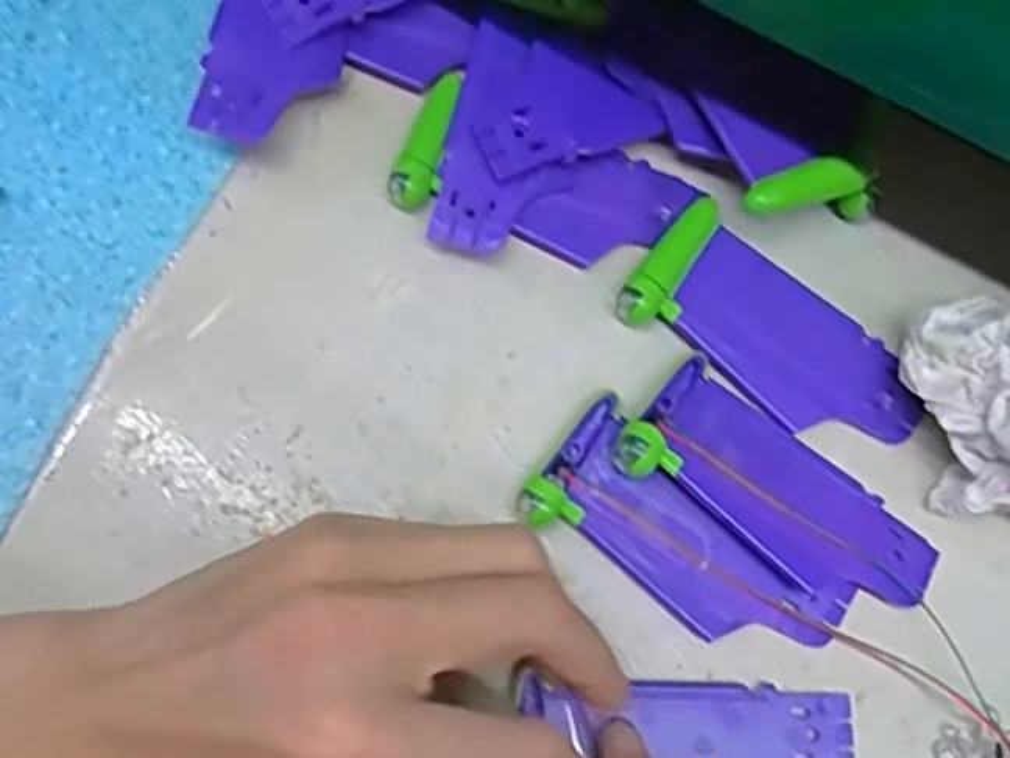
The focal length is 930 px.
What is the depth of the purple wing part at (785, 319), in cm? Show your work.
Opposite edges: (662, 235), (903, 441)
True size ≈ 9.1 cm
Size in pixels = √((903 - 662)² + (441 - 235)²) = 317 px
Depth = focal length · true size / size in pixels = 930 · 9.1 / 317 = 26.7 cm
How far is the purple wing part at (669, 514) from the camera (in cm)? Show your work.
Opposite edges: (569, 434), (825, 643)
True size ≈ 9.0 cm
Size in pixels = √((825 - 569)² + (643 - 434)²) = 330 px
Depth = focal length · true size / size in pixels = 930 · 9.0 / 330 = 25.4 cm
